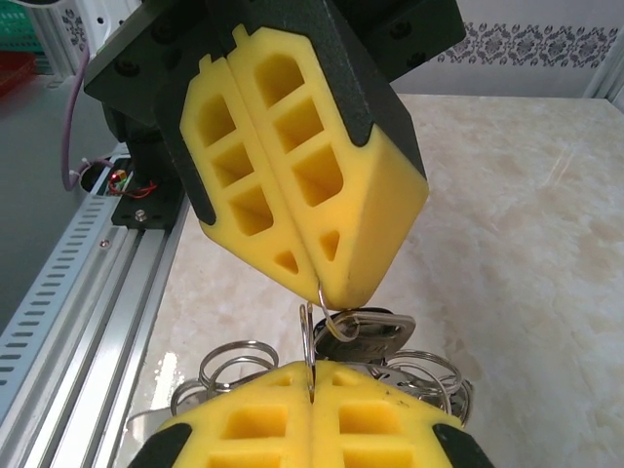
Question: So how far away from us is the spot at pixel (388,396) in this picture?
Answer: 0.073 m

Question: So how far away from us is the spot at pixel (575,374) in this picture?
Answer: 0.331 m

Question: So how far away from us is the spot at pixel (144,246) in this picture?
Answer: 0.419 m

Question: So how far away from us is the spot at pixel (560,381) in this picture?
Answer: 0.326 m

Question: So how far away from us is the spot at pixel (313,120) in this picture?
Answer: 0.084 m

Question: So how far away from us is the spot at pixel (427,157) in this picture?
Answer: 0.553 m

